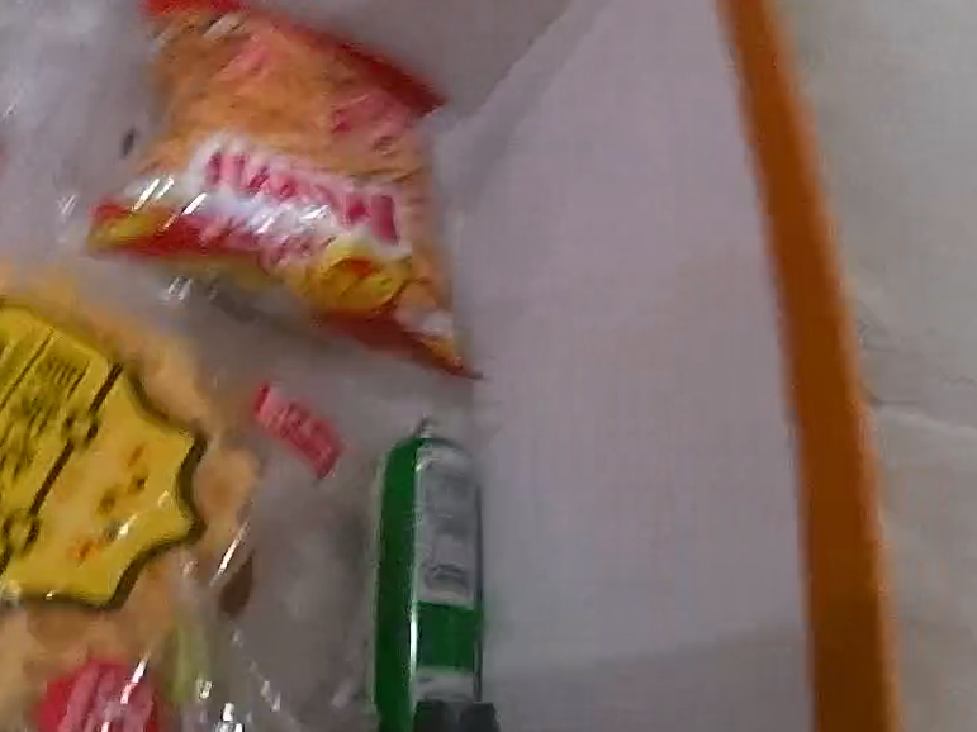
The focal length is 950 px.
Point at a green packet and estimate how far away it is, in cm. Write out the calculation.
Position in the image: (430, 574)
Edges: (373, 595), (482, 595)
Apparent size = 482 - 373 = 109 px
Physical size ≈ 2.2 cm
Distance from the camera = focal length × physical size / apparent size = 950 × 2.2 / 109 = 19.2 cm
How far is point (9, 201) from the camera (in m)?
0.172
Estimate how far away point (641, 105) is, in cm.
17.7
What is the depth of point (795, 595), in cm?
12.2
